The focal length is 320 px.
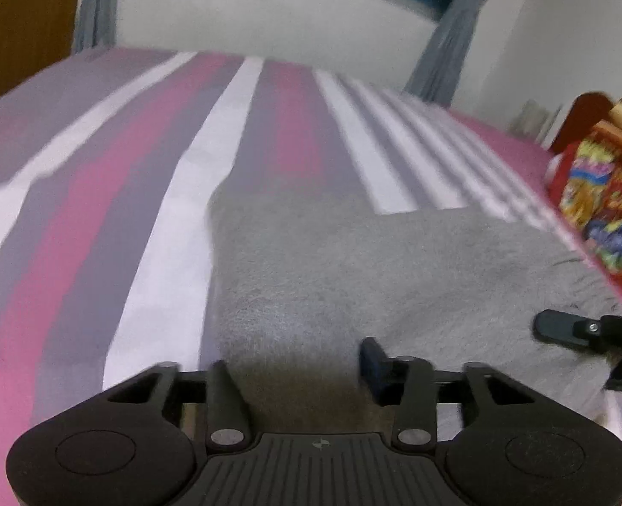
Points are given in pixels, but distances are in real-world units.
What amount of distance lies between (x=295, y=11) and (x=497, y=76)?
3.827 feet

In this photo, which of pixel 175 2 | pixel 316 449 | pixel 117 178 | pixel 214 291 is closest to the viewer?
pixel 316 449

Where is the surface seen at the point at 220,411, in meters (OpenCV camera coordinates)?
(-0.022, 0.038, 0.067)

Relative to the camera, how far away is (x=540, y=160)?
917 millimetres

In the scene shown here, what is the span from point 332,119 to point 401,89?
1.19 meters

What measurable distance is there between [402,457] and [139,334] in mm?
183

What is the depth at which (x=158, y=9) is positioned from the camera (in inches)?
38.31

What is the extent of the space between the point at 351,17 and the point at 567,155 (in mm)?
1136

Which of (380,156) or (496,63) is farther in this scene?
(496,63)

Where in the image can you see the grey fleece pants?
[364, 272]

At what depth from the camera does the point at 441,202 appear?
405 millimetres

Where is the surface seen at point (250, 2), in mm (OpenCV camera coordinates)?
(-263, -1107, 1065)

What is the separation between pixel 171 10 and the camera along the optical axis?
1.00m

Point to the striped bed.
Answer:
[129, 186]

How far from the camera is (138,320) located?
18.7cm

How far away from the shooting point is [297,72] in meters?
0.77

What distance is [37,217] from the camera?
8.75 inches

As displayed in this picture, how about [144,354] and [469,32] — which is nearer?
[144,354]

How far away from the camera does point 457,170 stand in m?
0.52
